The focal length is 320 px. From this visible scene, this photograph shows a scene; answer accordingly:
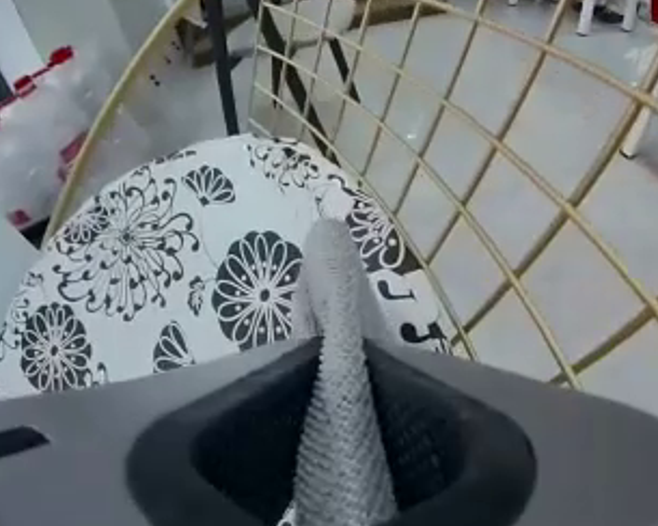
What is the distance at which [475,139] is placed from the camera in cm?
102.0

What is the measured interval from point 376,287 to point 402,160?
0.925 metres

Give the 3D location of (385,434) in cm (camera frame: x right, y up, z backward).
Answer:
(1.6, -5.2, -9.6)

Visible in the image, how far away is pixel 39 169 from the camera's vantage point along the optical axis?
30.72 inches

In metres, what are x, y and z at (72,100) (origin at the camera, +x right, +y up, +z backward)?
(-0.961, 0.542, -0.925)

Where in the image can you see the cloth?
(324, 305)

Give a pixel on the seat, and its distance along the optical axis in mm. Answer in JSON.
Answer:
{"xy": [171, 261], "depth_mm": 278}

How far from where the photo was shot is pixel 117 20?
97.0 cm

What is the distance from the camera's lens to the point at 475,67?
1.297 meters

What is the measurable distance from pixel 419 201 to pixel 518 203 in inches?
11.98

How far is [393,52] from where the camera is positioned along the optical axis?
4.817 ft

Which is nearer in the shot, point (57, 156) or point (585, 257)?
point (585, 257)

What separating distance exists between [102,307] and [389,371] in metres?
0.285

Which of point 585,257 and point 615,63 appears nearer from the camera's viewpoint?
point 585,257

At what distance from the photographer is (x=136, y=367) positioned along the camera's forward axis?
0.245 metres

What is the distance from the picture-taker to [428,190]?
0.898 m

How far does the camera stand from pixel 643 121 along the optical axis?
74.0cm

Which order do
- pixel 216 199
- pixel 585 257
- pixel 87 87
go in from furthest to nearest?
pixel 87 87 → pixel 585 257 → pixel 216 199

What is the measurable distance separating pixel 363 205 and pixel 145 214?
0.738 ft
